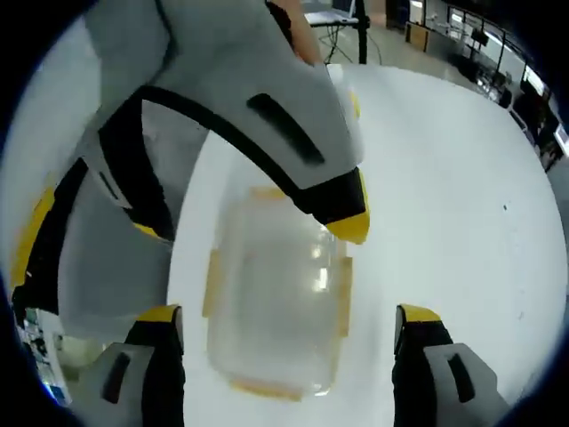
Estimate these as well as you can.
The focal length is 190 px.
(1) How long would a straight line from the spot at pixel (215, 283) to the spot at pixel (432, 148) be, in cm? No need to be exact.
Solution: roughly 40 centimeters
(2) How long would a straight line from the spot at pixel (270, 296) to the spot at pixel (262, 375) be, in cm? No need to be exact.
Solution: roughly 10 centimeters
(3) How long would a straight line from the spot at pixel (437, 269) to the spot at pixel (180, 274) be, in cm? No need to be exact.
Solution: roughly 35 centimeters
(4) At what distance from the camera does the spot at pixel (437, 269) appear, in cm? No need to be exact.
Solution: Close to 17 centimeters.
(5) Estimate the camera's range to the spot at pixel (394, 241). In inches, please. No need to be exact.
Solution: That's 8 inches.
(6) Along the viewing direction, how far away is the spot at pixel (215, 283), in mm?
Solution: 218 millimeters or so.
